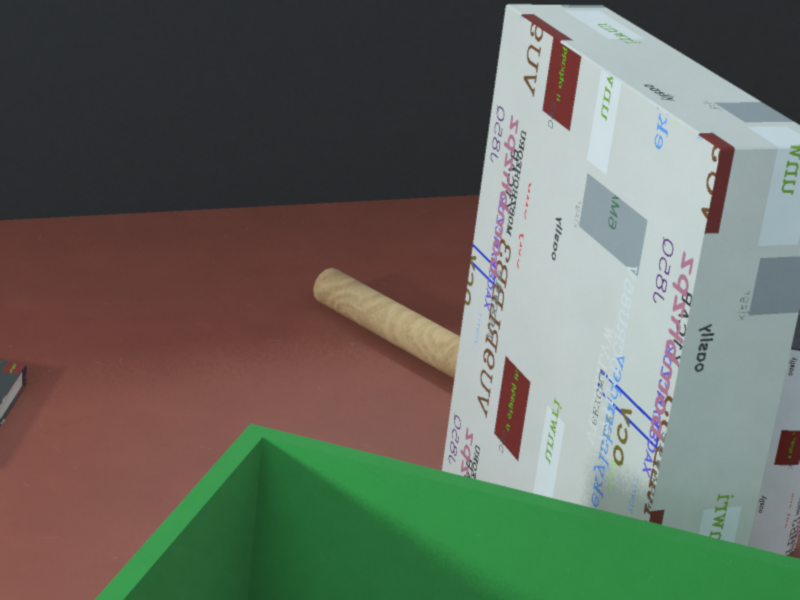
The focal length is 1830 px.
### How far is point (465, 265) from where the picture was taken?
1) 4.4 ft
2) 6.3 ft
1

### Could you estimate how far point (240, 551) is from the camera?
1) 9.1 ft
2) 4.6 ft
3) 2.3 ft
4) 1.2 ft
3

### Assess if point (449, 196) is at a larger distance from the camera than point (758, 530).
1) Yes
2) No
1

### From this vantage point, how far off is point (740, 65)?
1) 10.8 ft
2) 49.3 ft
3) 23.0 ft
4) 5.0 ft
4

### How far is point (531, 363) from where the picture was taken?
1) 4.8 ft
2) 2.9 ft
2

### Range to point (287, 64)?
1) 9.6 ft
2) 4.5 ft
2

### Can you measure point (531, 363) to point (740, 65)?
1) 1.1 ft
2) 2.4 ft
2

